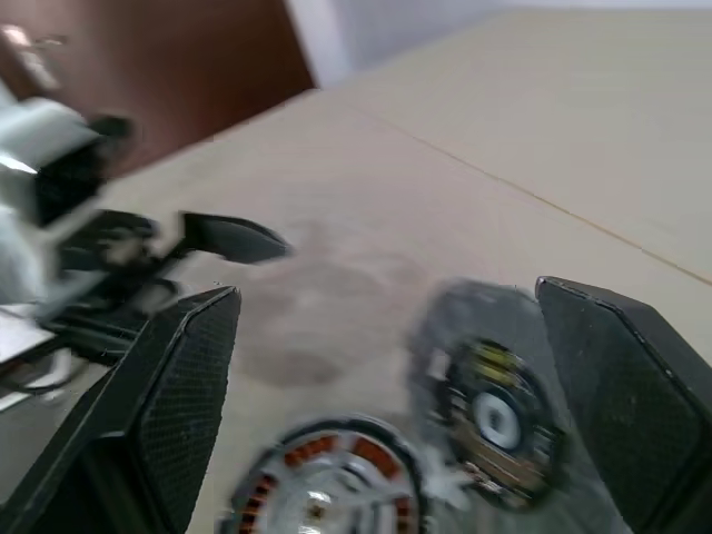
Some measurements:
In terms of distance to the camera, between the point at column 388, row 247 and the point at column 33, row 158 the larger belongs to the point at column 388, row 247.
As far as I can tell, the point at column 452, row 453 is 15.9 cm from the camera.
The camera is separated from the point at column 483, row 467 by 14.7 cm.
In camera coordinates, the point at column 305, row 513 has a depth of 18.2 cm.
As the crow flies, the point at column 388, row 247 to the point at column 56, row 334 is 22.2 cm.
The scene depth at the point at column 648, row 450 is 6.4 cm.
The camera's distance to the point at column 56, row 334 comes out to 19.5 cm.
